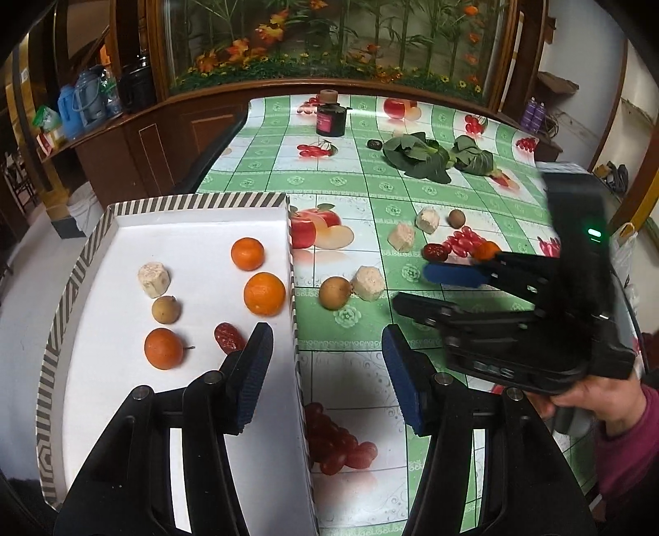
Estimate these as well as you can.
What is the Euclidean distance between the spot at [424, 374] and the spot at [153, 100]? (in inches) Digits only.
57.8
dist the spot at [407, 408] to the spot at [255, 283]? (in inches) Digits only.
5.6
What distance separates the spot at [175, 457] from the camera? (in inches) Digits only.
4.7
